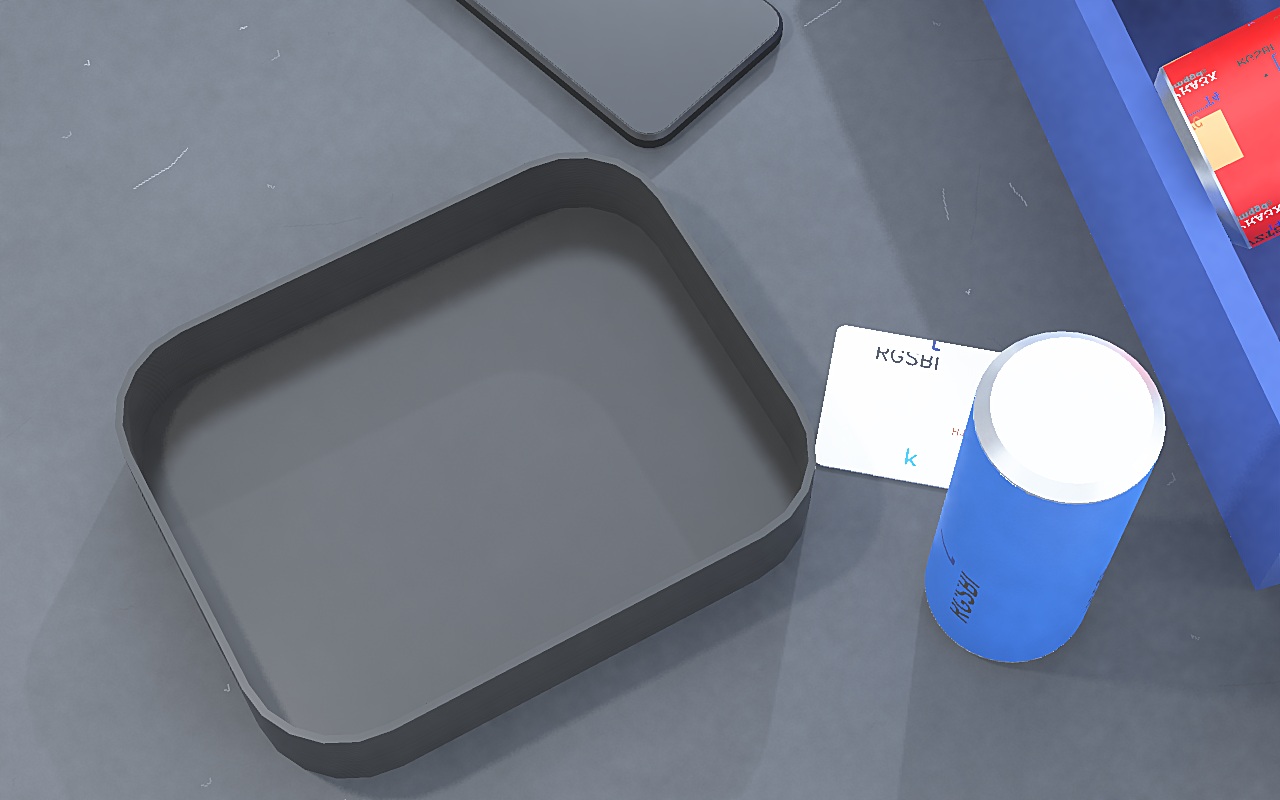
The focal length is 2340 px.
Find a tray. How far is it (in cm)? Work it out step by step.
Location: (465, 460)
Endpoints: (364, 239), (583, 670)
Size in the image = √((583 − 364)² + (670 − 239)²) = 483 px
True size ≈ 16.3 cm
Depth = focal length × true size ÷ size in the image = 2340 × 16.3 ÷ 483 = 79.0 cm
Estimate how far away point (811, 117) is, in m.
0.848
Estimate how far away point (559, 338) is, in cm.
80.4
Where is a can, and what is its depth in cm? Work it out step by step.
Location: (1041, 493)
Endpoints: (955, 463), (1123, 530)
Size in the image = √((1123 − 955)² + (530 − 463)²) = 181 px
True size ≈ 5.1 cm
Depth = focal length × true size ÷ size in the image = 2340 × 5.1 ÷ 181 = 65.9 cm
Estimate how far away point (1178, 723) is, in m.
0.746
